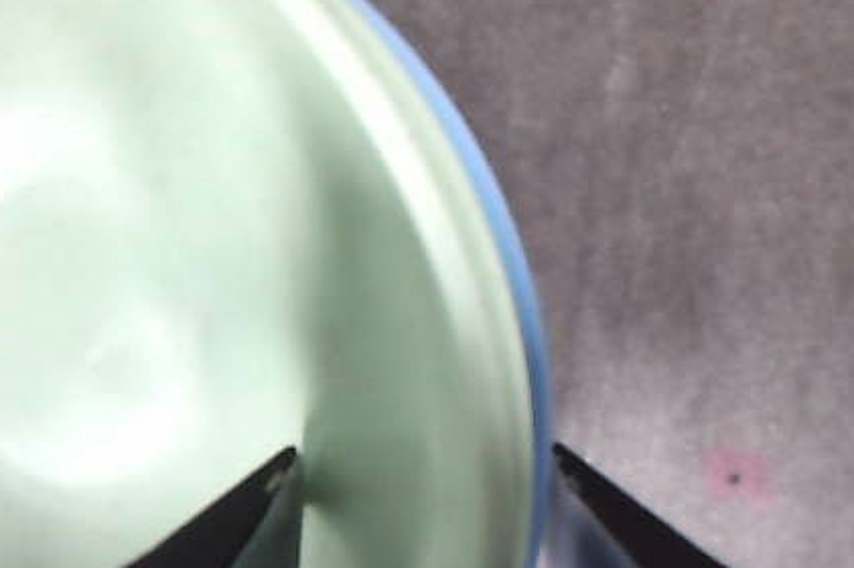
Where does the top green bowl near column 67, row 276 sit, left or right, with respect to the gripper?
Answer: left
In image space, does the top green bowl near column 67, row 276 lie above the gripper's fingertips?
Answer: yes
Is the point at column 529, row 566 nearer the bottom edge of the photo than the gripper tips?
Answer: yes
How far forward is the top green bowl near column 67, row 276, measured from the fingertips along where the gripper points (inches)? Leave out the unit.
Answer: 1.3
